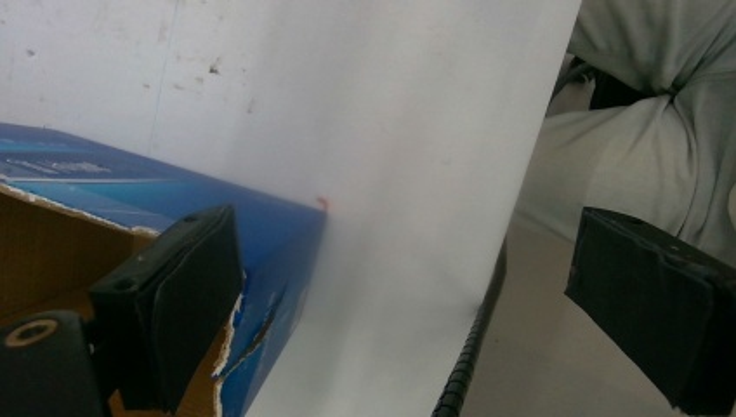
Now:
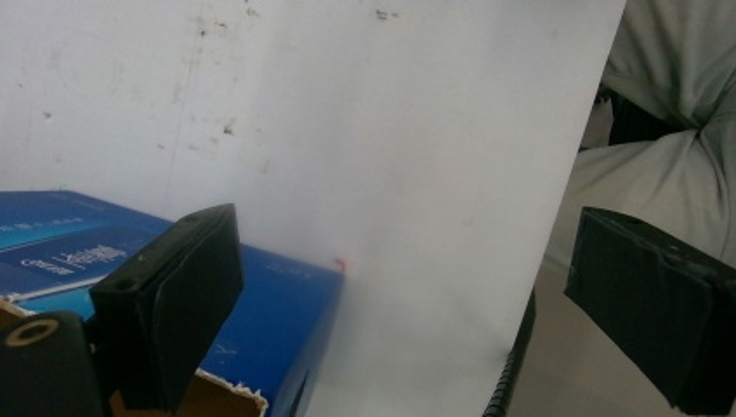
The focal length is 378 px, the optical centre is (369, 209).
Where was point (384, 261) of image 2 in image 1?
[365, 200]
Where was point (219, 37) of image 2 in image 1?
out of view
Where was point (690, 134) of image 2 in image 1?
[664, 99]
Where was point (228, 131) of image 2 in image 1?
[213, 70]
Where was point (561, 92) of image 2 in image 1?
[537, 36]
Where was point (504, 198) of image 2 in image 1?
[481, 139]
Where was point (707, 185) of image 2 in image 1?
[678, 143]
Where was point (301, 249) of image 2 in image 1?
[284, 188]
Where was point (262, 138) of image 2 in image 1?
[248, 77]
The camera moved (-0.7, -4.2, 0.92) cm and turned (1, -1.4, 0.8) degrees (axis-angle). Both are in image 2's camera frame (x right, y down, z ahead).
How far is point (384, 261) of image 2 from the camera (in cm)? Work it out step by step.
Same point in image 1: (365, 200)
Lens distortion: small
Without the rotation = (365, 200) rotated by (-1, 1.4, -0.8) degrees = (374, 207)
Disparity in y = 207 − 261 = -54 px
Pixels from centre = 207 − 209 = -2 px
Depth = (focal length × move down − pixels from centre × move ahead) ÷ disparity = (378 × (-4.2) − (-2) × 0.92) ÷ (-54) = (-1587.6 − (-1.84)) ÷ (-54) = -1585.76 ÷ (-54) = 29.4 cm
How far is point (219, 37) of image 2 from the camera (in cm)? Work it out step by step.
Same point in image 1: out of view, so can't triangulate
Depth by eye ≈ 28.7 cm
